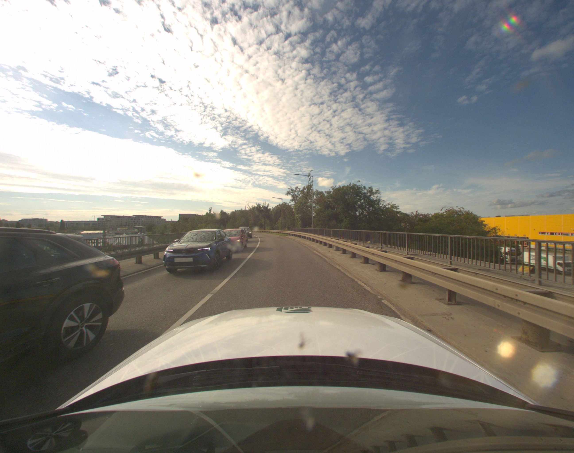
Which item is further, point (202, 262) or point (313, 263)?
point (313, 263)

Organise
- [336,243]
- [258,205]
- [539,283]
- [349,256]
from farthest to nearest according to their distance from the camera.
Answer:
[258,205], [336,243], [349,256], [539,283]

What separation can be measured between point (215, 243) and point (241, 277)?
7.56ft

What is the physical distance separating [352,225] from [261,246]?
1836 cm

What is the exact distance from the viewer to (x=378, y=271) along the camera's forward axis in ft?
20.5

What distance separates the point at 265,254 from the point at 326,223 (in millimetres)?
19965

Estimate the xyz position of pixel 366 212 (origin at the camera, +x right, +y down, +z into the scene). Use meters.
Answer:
(11.02, -1.86, 31.38)

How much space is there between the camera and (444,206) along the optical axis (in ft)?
126

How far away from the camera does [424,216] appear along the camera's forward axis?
36610mm

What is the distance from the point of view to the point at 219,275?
22.6 feet

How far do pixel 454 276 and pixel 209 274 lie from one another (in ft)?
21.4

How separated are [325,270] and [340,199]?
2722cm

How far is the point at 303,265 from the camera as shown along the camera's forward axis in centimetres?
807

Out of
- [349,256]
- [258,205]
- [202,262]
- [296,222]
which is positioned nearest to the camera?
[202,262]

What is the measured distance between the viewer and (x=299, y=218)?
39215mm

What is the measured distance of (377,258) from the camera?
5.94 m

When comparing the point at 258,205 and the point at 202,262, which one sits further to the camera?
the point at 258,205

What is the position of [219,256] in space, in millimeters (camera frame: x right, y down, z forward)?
(-2777, 1214, 8357)

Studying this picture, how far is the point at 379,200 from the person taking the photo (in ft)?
103

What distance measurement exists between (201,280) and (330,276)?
3.84 metres

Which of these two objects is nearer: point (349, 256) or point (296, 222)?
point (349, 256)

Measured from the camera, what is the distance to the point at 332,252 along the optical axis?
10983mm

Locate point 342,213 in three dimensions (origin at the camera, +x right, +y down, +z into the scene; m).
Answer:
(7.30, -1.60, 30.40)
